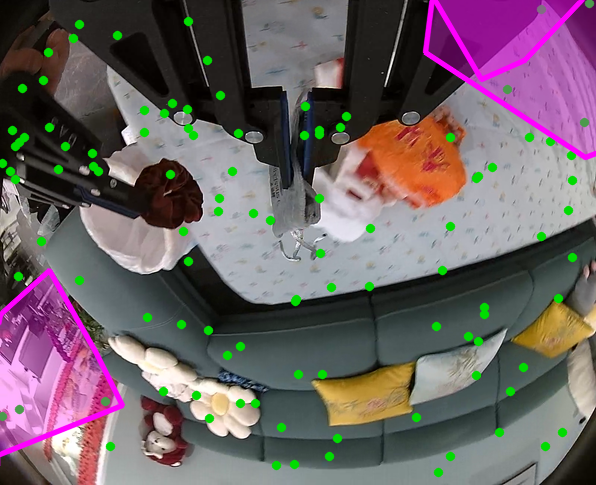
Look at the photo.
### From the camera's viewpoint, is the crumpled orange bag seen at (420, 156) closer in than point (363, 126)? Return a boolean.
false

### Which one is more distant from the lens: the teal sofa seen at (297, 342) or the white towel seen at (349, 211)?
teal sofa

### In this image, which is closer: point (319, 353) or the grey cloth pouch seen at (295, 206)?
grey cloth pouch seen at (295, 206)

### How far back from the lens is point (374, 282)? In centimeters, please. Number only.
42.0

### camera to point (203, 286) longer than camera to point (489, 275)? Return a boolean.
true

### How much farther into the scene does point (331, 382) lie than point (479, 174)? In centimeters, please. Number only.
56.6

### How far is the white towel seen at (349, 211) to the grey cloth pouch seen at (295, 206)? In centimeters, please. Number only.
16.0

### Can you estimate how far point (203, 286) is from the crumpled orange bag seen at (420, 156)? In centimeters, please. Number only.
123.9

